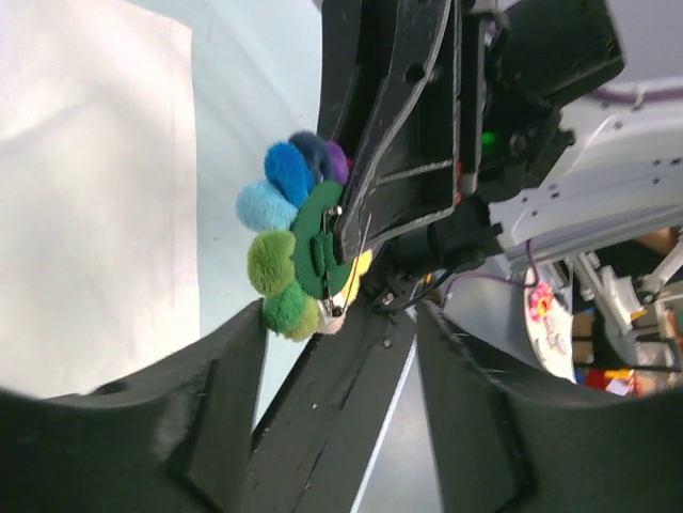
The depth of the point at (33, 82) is 12.2 inches.
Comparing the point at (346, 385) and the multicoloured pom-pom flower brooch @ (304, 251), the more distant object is the point at (346, 385).
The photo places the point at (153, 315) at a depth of 12.6 inches.
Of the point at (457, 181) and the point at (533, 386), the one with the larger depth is the point at (457, 181).
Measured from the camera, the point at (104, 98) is 13.6 inches away.
